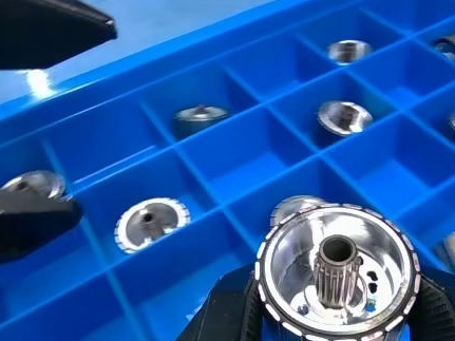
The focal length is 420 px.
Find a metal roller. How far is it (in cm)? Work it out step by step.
Location: (335, 276)
Edges: (265, 311), (419, 264)
Span in the image = √((419 − 265)² + (311 − 264)²) = 161 px
Real span ≈ 3.4 cm
Depth = focal length × real span / span in the image = 420 × 3.4 / 161 = 8.9 cm
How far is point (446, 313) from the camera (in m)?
0.075
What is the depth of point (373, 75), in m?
0.248
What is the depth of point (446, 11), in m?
0.262
